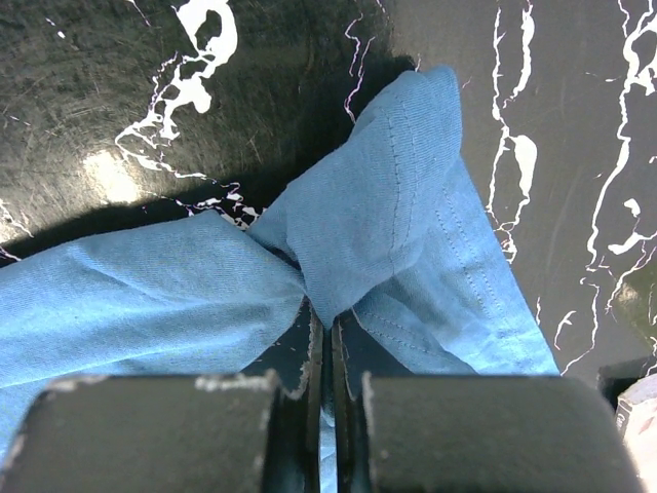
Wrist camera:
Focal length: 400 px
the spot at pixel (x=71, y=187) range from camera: 13.6 centimeters
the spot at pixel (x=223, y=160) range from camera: 14.0 centimeters
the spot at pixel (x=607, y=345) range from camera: 22.9 centimeters
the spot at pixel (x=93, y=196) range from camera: 13.9 centimeters
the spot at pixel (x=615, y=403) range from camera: 26.1 centimeters
